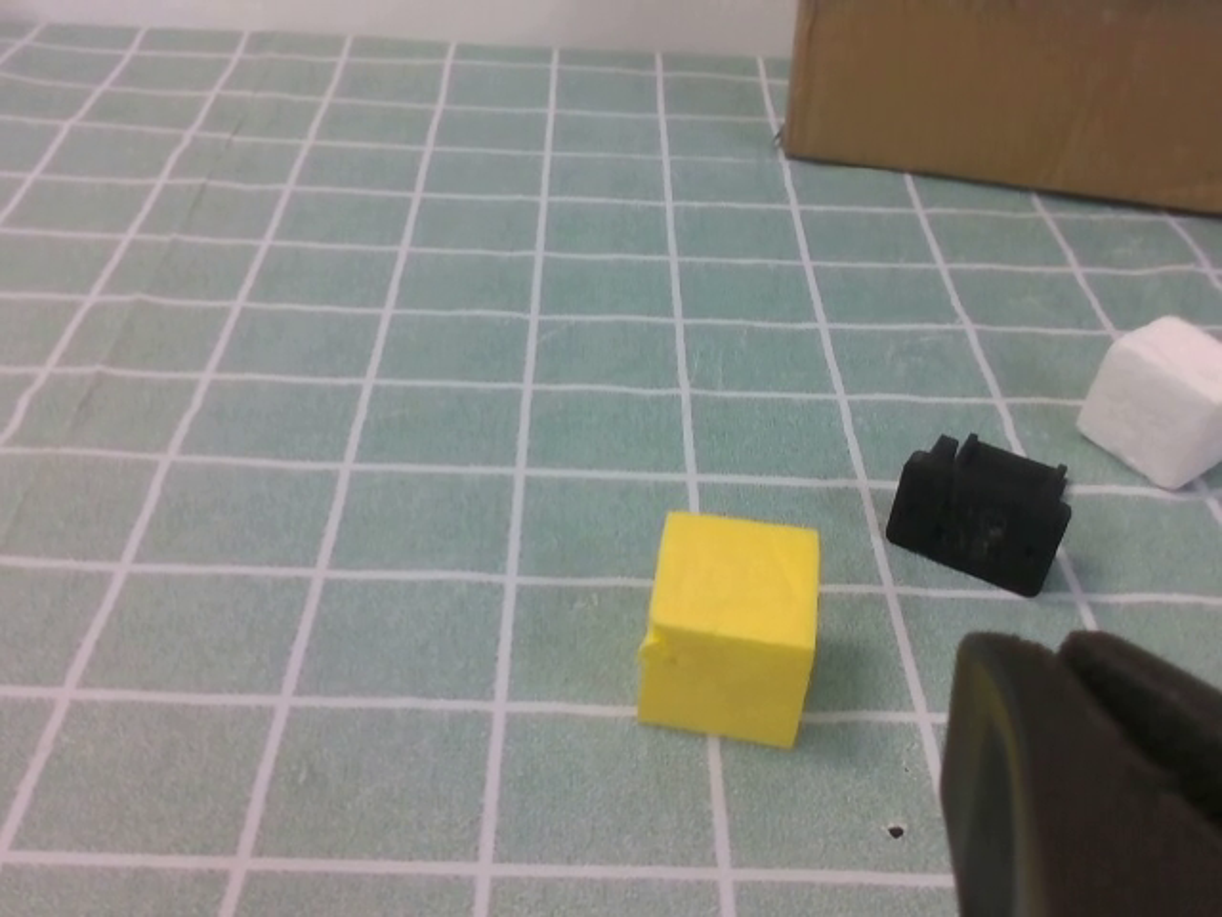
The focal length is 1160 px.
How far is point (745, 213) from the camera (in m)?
0.444
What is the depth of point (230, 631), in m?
0.278
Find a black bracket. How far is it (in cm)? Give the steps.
Location: (978, 518)
Edge pixels: (958, 571), (1002, 449)
Size in pixels = √((1002 − 958)² + (571 − 449)²) = 130 px
Actual size ≈ 3.3 cm
Distance from the camera = focal length × actual size / size in pixels = 1160 × 3.3 / 130 = 29.4 cm
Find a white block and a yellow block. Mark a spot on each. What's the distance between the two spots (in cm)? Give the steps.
White block: at (1156, 400), depth ≈ 31.9 cm
Yellow block: at (730, 623), depth ≈ 23.9 cm
Difference in the image plane ≈ 13.5 cm
Depth difference = 31.9 − 23.9 = 8.0 cm
Distance = √(difference in the image plane² + depth difference²) = √(13.5² + 8.0²) = 15.7 cm
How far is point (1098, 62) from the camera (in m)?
0.419
